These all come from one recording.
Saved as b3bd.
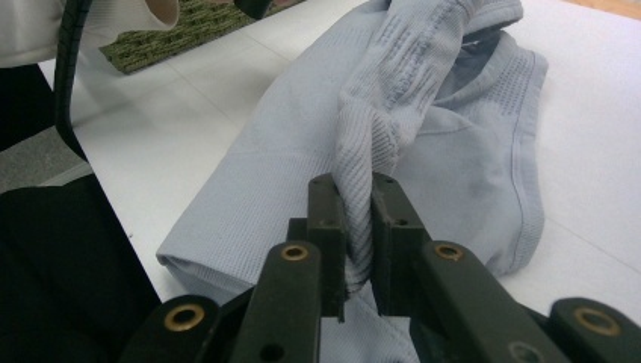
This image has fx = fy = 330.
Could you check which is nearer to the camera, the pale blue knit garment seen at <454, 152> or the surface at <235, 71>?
The pale blue knit garment seen at <454, 152>

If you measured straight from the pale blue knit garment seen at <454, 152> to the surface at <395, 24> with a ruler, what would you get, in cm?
9.1 cm

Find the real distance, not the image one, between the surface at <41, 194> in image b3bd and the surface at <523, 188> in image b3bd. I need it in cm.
43.5 cm

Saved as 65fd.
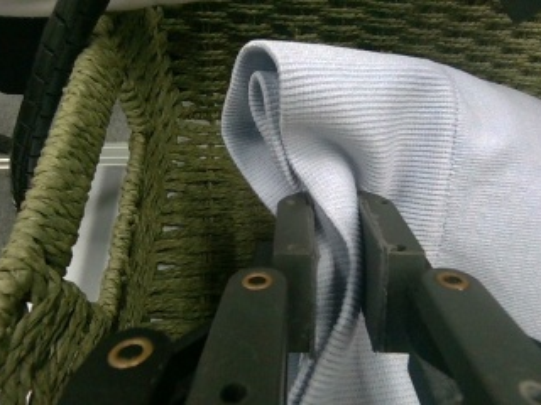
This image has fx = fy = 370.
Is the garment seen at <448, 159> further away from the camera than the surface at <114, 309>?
No

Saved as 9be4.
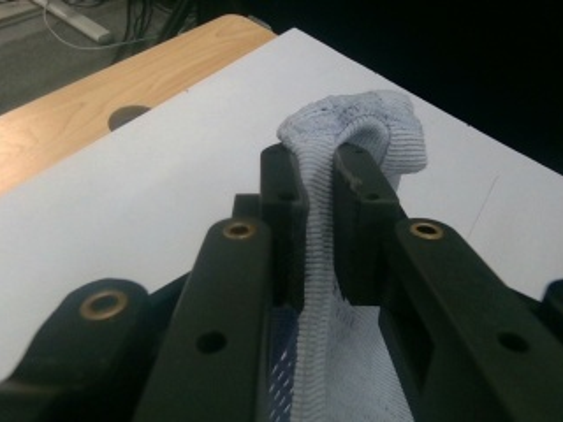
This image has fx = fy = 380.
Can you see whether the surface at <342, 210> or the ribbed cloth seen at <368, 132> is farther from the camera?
The ribbed cloth seen at <368, 132>

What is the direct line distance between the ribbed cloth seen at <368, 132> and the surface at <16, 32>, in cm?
177.8 cm

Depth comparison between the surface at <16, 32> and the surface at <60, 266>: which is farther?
The surface at <16, 32>

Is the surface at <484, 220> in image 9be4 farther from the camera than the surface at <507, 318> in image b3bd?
Yes

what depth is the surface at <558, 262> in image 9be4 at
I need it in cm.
33.2 cm

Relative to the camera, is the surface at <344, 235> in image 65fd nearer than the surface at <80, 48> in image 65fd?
Yes

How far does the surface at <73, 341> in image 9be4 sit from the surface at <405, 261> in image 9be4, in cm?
5.8 cm

